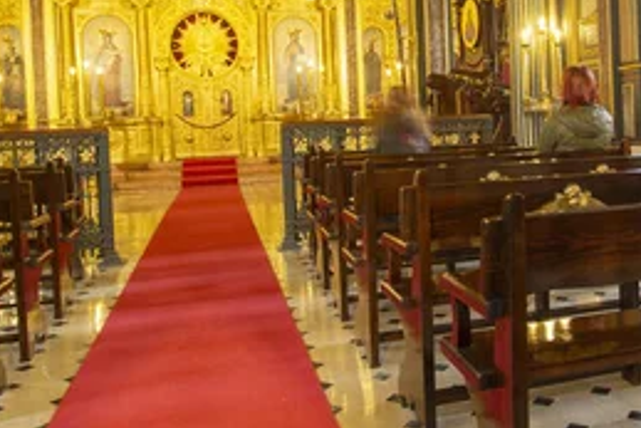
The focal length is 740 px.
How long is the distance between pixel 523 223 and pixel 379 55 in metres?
19.9

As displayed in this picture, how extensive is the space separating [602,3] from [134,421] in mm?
13582

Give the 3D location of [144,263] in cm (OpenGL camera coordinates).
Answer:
(-177, -48, -835)

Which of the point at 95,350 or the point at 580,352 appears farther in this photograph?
the point at 95,350

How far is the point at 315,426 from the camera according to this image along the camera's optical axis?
148 inches

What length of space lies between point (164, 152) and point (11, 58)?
4551 mm

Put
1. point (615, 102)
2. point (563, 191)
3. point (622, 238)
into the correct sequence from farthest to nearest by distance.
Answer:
point (615, 102) > point (563, 191) > point (622, 238)

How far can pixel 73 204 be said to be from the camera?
6.80m

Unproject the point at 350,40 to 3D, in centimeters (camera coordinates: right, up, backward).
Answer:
(92, 512, -2149)

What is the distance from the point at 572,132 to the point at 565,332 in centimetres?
319

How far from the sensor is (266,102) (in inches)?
852

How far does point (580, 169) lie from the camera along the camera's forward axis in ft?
16.4

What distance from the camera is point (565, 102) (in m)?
5.69

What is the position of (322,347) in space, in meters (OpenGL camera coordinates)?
(0.05, -0.86, -5.02)

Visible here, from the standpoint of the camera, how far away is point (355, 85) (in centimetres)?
2159

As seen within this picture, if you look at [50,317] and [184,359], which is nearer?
[184,359]

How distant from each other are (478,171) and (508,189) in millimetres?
1101

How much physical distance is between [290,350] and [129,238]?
581 centimetres

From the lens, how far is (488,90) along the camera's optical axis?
13312mm

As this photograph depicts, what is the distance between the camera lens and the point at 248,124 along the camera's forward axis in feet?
71.2

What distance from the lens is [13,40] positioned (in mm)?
20946

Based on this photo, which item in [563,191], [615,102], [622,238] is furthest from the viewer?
[615,102]

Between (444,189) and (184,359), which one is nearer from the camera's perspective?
(444,189)
